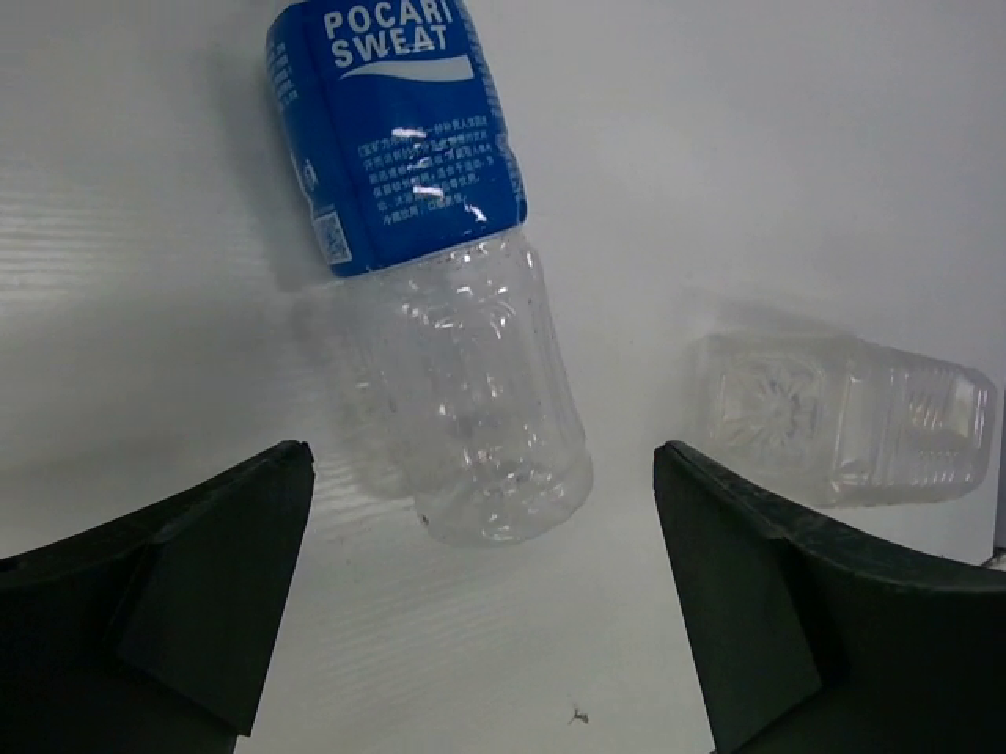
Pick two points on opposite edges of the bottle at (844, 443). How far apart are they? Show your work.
Real size ~ 7.7 cm
Edges: (842, 504), (849, 336)
Size in the image = sqrt((849 - 842)**2 + (504 - 336)**2) = 168 px
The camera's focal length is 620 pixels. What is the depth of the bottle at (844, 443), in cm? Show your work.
Depth = focal length * real size / size in the image = 620 * 7.7 / 168 = 28.4 cm
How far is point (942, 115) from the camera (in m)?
0.454
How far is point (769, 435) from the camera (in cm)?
29.4
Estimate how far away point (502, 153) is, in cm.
17.6
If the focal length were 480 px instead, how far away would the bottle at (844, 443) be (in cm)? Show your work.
Depth = focal length * real size / size in the image = 480 * 7.7 / 168 = 22.0 cm
